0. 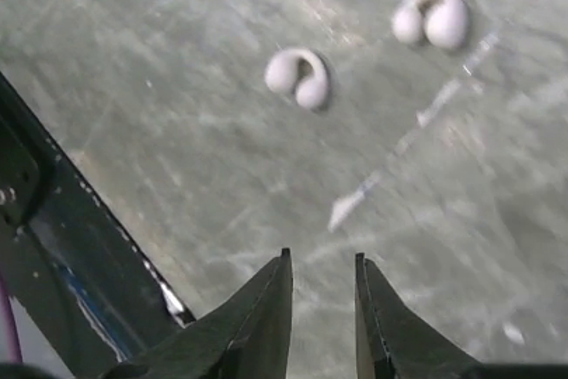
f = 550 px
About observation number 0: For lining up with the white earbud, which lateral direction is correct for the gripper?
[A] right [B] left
A
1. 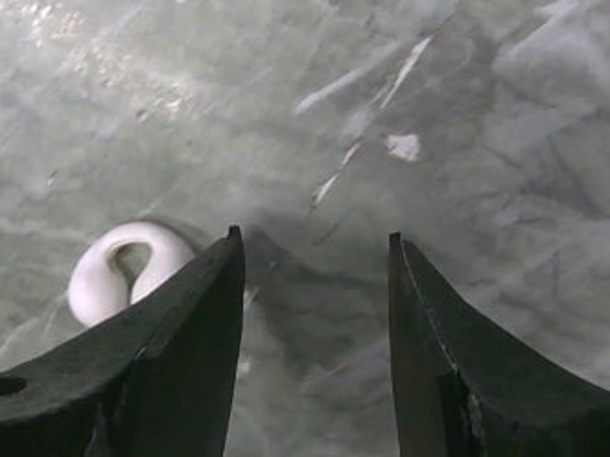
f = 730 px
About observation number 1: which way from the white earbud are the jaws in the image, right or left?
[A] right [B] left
A
